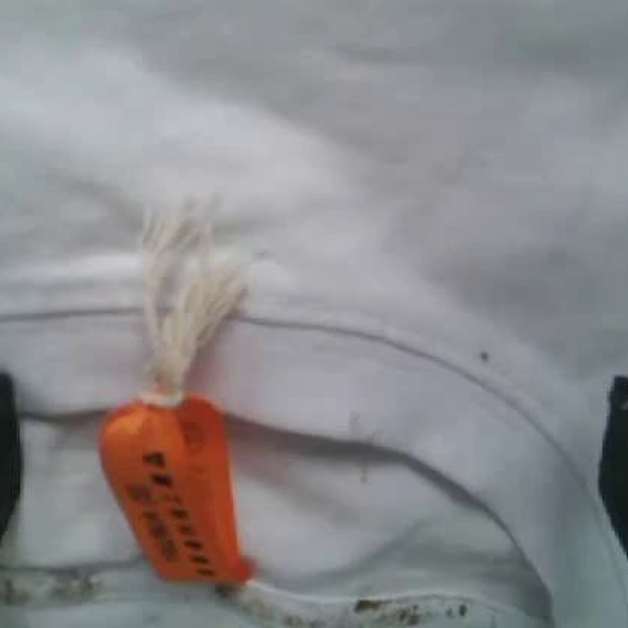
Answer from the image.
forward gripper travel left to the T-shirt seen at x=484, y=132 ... 0.016 metres
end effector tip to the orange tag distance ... 0.025 metres
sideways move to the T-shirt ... right: 0.026 metres
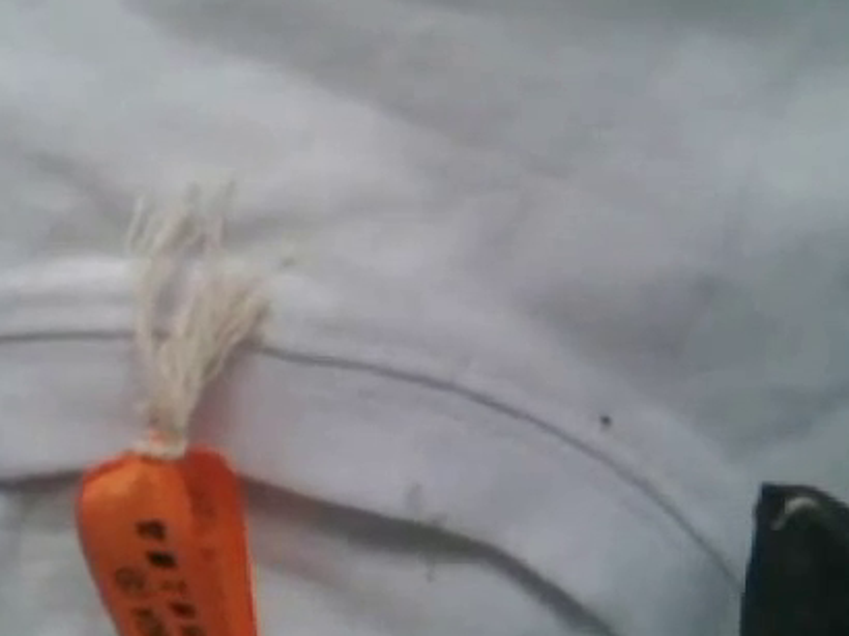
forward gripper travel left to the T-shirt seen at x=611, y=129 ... 0.018 metres
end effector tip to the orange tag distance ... 0.024 metres
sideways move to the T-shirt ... right: 0.030 metres
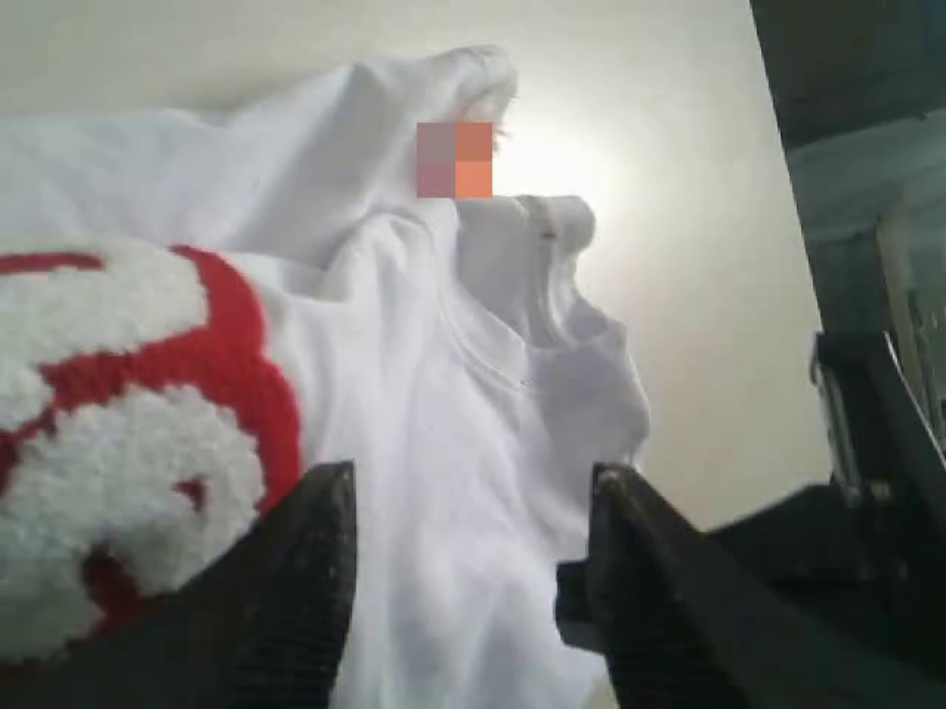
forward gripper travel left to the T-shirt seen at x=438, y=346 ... 0.111 metres
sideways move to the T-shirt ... left: 0.012 metres
